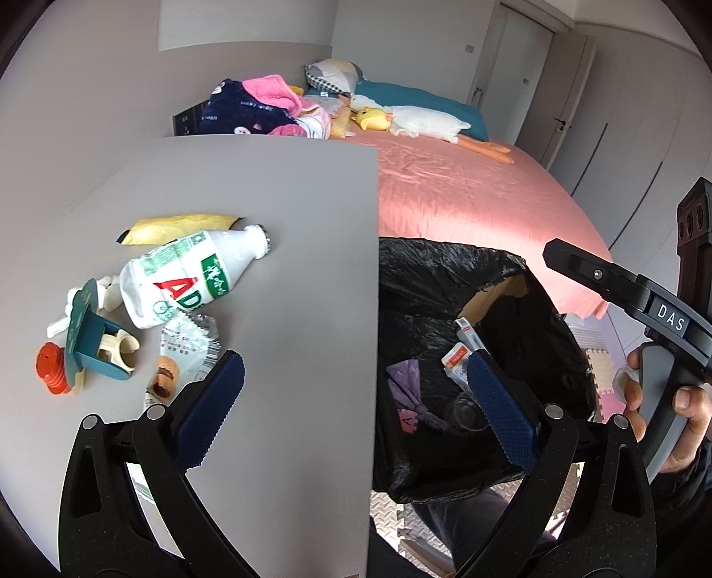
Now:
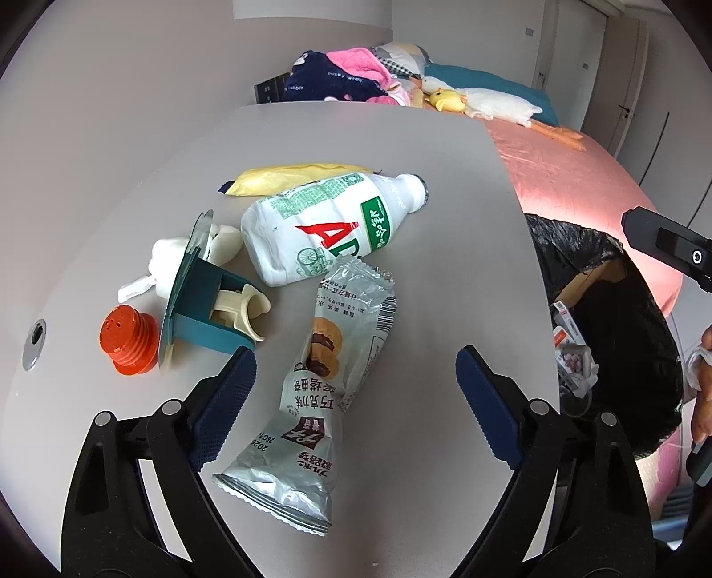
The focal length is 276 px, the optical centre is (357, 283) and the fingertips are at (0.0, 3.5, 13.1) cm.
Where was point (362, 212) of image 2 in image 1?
[201, 268]
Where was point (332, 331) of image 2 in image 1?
[172, 366]
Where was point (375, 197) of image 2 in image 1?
[212, 255]
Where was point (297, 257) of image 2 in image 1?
[152, 308]
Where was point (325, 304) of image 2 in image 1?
[166, 346]
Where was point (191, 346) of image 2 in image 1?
[93, 373]
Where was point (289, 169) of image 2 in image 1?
[167, 222]
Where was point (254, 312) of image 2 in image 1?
[127, 349]
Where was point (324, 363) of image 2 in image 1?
[166, 389]
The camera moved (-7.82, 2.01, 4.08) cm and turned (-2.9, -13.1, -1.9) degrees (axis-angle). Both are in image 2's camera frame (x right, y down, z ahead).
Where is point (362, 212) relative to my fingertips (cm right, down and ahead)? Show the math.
Match in image 1: (201, 268)
Lens distortion: too large to triangulate
Estimated depth ≈ 17.2 cm
Right of the camera ≈ 0.3 cm
Down from the camera ≈ -4.6 cm
From the fingertips = (right, down, depth) - fingertips = (0.3, -4.6, 17.2) - (0.0, 3.5, 13.1) = (0.3, -8.1, 4.1) cm
Would closing now pinch that exact spot? no
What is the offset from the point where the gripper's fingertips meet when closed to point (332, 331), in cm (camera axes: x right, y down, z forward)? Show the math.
Match in image 1: (172, 366)
Lens distortion: too large to triangulate
Estimated depth ≈ 13.7 cm
Right of the camera = (x - centre x) × depth / focal length = (332 - 357) × 13.7 / 276 = -1.2 cm
Down from the camera = (y - centre y) × depth / focal length = (331 - 283) × 13.7 / 276 = 2.4 cm
From the fingertips = (right, down, depth) - fingertips = (-1.2, 2.4, 13.7) - (0.0, 3.5, 13.1) = (-1.2, -1.1, 0.6) cm
Would closing now pinch that exact spot? maybe
